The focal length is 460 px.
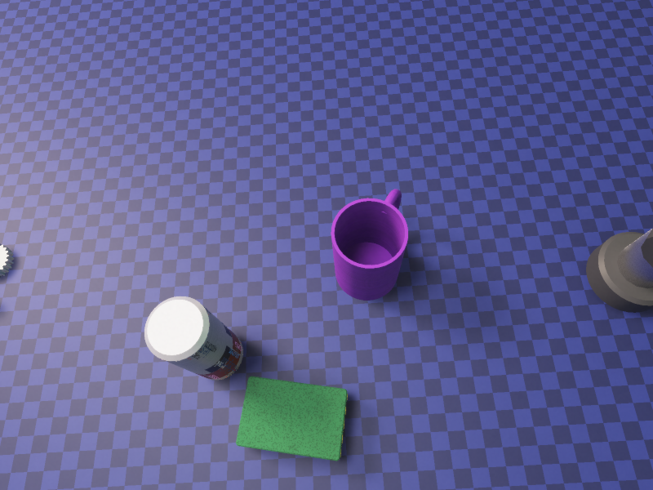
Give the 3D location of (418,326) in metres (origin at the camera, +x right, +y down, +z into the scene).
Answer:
(0.098, 0.087, 0.495)

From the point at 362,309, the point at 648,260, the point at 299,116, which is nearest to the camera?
the point at 648,260

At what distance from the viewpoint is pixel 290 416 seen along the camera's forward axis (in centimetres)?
43.7

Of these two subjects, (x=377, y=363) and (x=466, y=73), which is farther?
(x=466, y=73)

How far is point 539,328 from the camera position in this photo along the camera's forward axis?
1.599ft

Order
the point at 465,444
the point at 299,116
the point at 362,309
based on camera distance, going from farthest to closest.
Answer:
the point at 299,116 > the point at 362,309 > the point at 465,444

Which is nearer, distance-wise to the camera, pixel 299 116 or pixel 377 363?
pixel 377 363

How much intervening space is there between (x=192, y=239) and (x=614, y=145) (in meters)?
0.525

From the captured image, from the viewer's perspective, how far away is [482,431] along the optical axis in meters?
0.452

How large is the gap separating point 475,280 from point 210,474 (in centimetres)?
33.8

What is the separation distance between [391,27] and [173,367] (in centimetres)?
53.8

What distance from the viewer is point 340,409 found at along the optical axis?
1.433 ft

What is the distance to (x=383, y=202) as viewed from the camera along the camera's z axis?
0.439 metres

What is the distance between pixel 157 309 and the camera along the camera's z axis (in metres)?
0.377

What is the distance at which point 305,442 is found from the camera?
1.402 ft

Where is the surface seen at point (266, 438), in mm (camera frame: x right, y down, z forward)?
(-56, 180, 430)

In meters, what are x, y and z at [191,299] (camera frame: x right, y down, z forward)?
(-0.111, 0.045, 0.382)

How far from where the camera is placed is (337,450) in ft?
1.389

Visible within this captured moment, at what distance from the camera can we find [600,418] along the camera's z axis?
45.1cm

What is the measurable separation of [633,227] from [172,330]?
0.504m

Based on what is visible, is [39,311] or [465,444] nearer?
[465,444]

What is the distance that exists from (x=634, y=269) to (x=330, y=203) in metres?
0.322

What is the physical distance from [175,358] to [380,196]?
306mm
